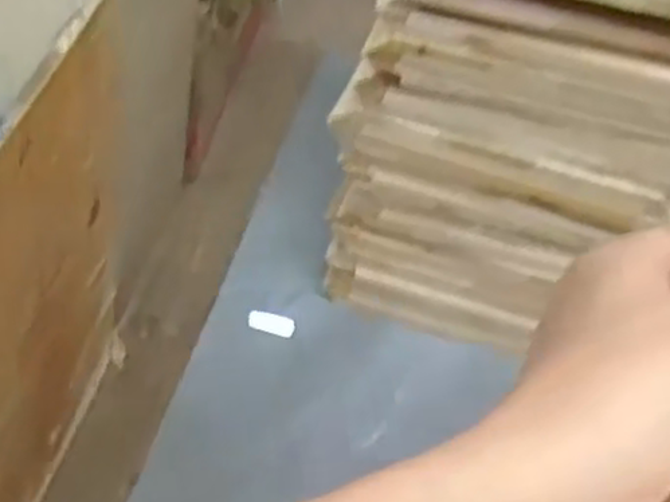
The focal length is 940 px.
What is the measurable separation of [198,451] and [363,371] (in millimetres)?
159

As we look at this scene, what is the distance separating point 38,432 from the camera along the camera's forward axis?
654mm

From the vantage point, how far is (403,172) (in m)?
0.753

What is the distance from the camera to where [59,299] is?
23.82 inches

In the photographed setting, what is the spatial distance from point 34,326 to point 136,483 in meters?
0.212

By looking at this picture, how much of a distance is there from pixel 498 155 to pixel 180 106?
0.259 metres

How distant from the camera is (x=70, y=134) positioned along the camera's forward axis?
53.4 centimetres

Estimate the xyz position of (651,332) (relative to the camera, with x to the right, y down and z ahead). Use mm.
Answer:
(80, 22, 269)

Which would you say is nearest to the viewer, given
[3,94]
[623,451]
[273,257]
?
[623,451]

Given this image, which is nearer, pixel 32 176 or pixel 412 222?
pixel 32 176

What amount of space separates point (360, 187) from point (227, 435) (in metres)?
0.227

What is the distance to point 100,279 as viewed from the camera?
691 millimetres

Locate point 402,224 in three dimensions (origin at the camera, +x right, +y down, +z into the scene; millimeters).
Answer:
(49, -20, 791)

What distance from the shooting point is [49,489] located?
712 millimetres

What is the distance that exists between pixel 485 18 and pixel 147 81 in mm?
229

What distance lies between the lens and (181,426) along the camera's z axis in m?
0.761

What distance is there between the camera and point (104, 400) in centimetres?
77.6

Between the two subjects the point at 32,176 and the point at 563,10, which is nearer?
the point at 32,176

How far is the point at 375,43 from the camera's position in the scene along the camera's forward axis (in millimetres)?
681

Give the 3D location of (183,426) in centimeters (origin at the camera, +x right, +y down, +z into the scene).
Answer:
(-12.5, 14.4, 76.1)

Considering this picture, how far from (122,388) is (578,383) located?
0.582m

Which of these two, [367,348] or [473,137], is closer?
[473,137]

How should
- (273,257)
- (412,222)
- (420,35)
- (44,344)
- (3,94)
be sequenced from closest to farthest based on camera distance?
(3,94), (44,344), (420,35), (412,222), (273,257)
